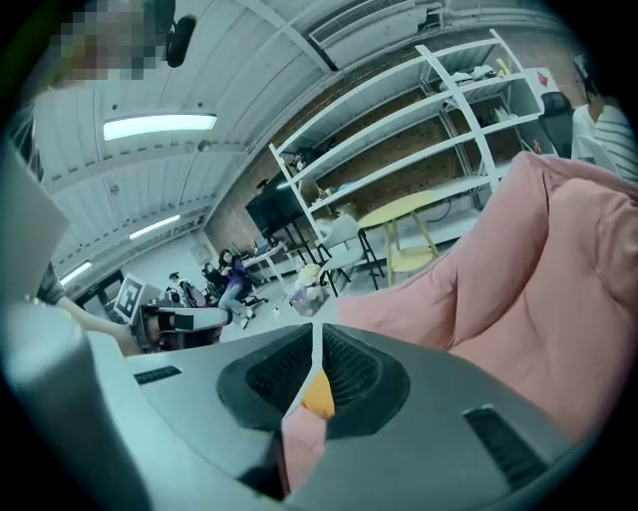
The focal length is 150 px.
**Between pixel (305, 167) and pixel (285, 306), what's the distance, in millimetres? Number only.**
1830

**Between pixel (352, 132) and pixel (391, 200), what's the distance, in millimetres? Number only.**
1055

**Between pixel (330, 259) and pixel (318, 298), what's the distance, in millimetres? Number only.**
459

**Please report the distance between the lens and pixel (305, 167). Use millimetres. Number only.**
1571

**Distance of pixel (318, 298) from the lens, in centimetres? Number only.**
163.0

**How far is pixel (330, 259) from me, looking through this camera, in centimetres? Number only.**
156.4

